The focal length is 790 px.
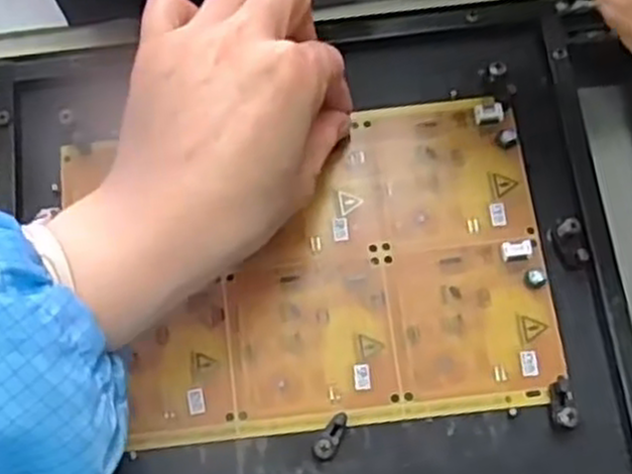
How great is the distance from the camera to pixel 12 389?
0.225 metres

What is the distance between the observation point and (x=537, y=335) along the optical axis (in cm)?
34.5

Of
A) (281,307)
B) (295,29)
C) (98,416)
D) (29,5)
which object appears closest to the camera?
(98,416)

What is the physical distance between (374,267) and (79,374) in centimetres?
15.6

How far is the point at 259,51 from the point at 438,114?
12.2cm

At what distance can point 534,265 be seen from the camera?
352 mm

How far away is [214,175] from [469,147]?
5.88 inches

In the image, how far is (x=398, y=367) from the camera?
0.340m

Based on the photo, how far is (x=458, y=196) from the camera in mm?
363

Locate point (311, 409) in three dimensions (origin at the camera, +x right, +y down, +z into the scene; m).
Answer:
(-0.002, 0.074, 0.333)

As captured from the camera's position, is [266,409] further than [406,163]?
No

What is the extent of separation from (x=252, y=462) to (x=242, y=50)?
16.7 cm

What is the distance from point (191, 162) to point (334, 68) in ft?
0.280

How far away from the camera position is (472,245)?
0.356 m

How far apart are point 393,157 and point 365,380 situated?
105mm

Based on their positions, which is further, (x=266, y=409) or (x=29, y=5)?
(x=29, y=5)

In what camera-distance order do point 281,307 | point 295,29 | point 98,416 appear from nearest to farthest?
point 98,416 → point 295,29 → point 281,307

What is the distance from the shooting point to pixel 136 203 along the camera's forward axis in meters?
0.265

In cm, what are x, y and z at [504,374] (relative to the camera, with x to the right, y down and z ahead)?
(8.0, 5.9, 33.9)

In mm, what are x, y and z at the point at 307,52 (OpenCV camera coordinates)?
(-3, -68, 293)

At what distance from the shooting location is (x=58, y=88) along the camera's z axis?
1.239 ft

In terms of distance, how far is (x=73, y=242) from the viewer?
0.850 ft

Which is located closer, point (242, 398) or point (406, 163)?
point (242, 398)
